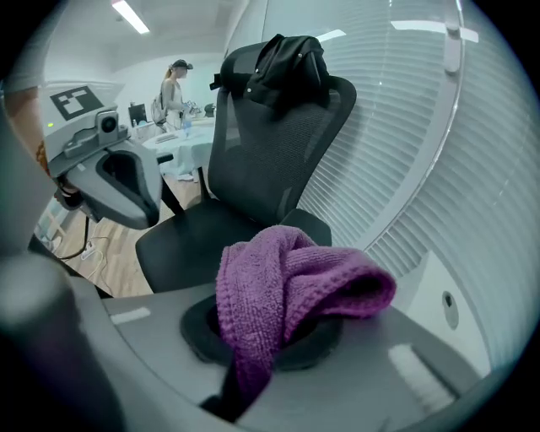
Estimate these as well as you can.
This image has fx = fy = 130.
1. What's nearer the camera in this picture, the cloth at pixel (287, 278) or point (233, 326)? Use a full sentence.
In the comparison between the cloth at pixel (287, 278) and point (233, 326), the closer to the camera is point (233, 326).
